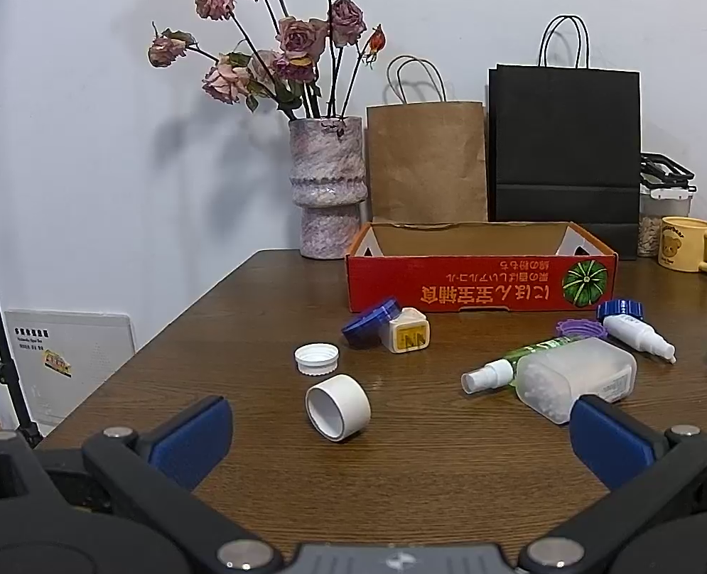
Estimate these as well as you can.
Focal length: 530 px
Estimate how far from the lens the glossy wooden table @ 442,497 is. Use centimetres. Maybe 31.2 cm.
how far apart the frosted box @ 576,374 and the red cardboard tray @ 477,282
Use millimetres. About 252 mm apart.
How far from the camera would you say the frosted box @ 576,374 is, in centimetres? The depth is 37.2 cm.
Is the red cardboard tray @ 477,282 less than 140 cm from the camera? Yep.
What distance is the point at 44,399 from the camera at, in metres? About 1.249 m from the camera.
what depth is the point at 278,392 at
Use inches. Its depth is about 18.2 in.
